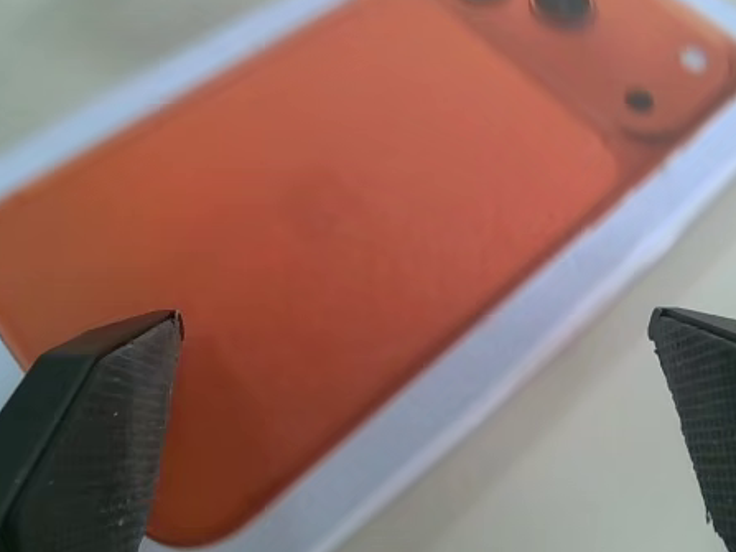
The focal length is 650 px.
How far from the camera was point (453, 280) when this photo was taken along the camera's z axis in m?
0.122

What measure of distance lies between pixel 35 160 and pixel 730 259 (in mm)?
167

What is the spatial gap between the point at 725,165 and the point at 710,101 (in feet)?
0.058

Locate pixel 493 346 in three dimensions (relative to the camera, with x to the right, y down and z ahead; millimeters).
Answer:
(23, 13, 118)

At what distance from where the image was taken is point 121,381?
76 mm

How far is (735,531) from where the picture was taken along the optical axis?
7.9 cm

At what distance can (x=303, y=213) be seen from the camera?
4.93 inches

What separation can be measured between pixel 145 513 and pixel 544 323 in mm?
76

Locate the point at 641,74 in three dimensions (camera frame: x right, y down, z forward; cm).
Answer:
(6.4, -4.7, 15.3)

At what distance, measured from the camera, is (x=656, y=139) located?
0.145 meters

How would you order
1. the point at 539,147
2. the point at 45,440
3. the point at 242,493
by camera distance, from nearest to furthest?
the point at 45,440 → the point at 242,493 → the point at 539,147

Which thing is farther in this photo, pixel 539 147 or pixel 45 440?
pixel 539 147

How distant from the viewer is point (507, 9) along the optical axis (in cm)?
16.0

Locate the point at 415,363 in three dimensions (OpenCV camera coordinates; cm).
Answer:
(0.8, 1.5, 11.4)

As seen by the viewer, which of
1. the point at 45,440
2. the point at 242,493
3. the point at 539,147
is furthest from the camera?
the point at 539,147

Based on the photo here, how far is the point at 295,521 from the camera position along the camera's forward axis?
100mm

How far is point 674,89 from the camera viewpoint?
15.2 cm

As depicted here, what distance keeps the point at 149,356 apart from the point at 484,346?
6.0cm

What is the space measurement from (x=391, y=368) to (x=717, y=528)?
54mm

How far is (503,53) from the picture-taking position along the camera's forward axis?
0.501ft

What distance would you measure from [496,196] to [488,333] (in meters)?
0.030

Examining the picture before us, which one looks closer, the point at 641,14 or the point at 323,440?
the point at 323,440

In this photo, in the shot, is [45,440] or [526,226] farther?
[526,226]
